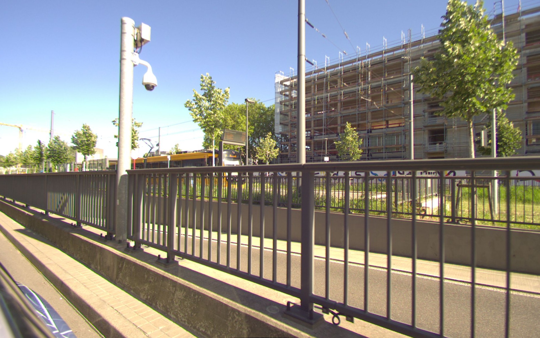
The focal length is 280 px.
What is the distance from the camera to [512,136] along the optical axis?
17.8 meters

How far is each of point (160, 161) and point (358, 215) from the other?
929 inches

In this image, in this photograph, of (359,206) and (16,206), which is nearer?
(359,206)

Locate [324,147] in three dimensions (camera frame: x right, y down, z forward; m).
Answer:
(12.75, -4.33, 60.65)

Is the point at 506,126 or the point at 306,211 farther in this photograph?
the point at 506,126

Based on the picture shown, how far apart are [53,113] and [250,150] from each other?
3564 centimetres

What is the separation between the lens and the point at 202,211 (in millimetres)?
11755

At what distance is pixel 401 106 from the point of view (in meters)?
41.9

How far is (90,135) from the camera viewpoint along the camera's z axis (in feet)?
88.6

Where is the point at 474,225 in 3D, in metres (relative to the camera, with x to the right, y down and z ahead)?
(4.26, 1.14, 5.74)

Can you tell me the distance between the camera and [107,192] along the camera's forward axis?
4078 mm

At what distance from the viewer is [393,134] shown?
139 ft

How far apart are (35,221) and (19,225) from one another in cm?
195

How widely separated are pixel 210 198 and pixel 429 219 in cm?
823

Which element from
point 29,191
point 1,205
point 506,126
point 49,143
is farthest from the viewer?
point 49,143

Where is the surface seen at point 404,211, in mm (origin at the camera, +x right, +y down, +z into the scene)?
(3559, 1072, 7192)

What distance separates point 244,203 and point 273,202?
132 centimetres

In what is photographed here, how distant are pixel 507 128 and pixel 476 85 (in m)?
16.9

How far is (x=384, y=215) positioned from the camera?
24.6 ft

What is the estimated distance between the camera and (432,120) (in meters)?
37.3

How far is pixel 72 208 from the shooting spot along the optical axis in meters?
5.45

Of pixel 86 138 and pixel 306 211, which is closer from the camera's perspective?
pixel 306 211

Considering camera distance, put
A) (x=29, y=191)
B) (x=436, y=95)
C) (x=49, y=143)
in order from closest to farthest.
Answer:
1. (x=436, y=95)
2. (x=29, y=191)
3. (x=49, y=143)
